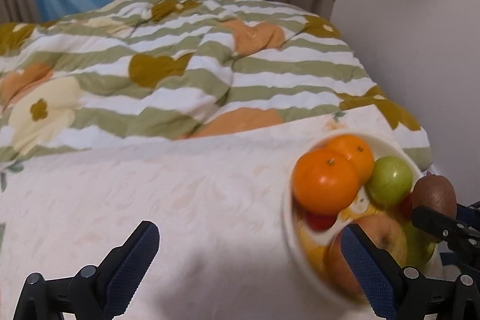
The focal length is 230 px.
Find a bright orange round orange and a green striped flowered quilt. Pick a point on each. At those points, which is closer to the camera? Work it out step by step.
Bright orange round orange: pixel (325, 183), depth: about 16.4 cm
Green striped flowered quilt: pixel (142, 68), depth: about 51.0 cm
Depths: 16.4 < 51.0
Closer to the camera: bright orange round orange
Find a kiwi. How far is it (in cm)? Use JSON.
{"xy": [434, 193], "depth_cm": 14.3}
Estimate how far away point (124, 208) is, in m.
0.20
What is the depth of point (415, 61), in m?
0.61
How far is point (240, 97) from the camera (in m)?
0.56
